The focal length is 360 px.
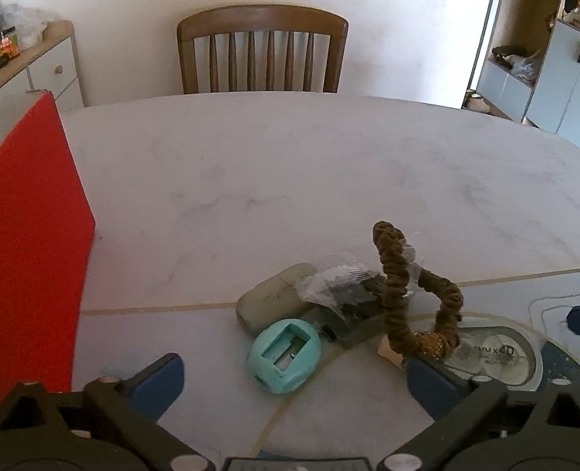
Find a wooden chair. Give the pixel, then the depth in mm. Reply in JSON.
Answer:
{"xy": [262, 18], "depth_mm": 842}

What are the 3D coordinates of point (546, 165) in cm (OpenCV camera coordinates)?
(31.5, -9.5, 36.5)

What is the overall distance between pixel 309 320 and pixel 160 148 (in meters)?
0.227

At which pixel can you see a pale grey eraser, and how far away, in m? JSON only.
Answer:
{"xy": [274, 298], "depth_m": 0.187}

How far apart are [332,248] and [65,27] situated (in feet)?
3.431

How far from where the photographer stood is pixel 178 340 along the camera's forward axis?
0.181 m

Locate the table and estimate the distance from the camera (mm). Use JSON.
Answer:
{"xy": [349, 165], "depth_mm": 310}

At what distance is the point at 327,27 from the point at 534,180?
29.24 inches

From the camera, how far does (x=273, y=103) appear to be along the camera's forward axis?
394mm

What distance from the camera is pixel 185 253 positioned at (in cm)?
22.6

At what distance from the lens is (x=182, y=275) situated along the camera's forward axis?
213mm

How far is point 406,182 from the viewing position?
29.8cm

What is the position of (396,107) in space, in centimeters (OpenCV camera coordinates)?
(12.8, -15.9, 41.5)

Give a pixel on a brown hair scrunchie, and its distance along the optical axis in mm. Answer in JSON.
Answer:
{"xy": [398, 296], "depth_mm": 153}

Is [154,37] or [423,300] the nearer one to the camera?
[423,300]

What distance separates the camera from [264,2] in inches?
34.63

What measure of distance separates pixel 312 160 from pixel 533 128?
38.7cm

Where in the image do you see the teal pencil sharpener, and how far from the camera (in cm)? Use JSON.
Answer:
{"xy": [284, 357], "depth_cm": 16.2}

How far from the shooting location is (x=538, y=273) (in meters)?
0.232

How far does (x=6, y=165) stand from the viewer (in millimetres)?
120

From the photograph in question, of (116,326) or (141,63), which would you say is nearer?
(116,326)

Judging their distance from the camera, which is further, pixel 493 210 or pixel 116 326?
pixel 493 210
